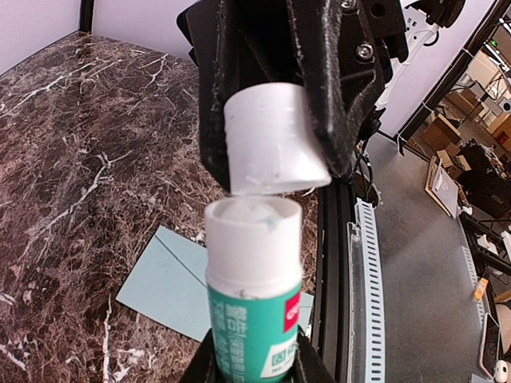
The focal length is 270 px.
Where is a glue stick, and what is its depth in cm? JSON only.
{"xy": [254, 273], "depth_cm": 5.3}
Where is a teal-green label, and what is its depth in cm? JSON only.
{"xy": [254, 330], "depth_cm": 5.7}
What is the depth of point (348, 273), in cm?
38.2
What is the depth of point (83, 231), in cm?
28.6
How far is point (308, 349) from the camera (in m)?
0.073
